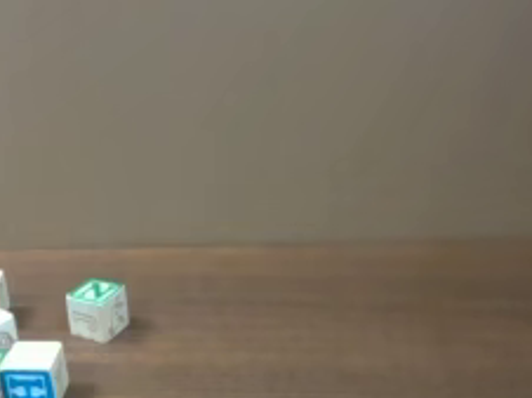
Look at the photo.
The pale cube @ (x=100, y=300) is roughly 1.5 inches across.
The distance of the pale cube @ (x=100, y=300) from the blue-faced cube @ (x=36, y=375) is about 3.4 inches.
